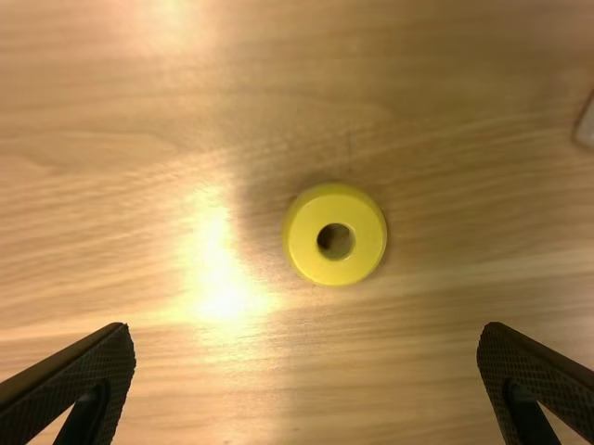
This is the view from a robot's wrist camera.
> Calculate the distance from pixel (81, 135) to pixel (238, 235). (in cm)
8.9 cm
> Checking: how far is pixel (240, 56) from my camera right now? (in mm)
165 mm
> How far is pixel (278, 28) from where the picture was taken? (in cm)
16.3 cm
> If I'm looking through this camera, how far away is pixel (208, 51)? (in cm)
16.5 cm
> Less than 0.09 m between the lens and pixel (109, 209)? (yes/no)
no
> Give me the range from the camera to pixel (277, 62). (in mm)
166 mm
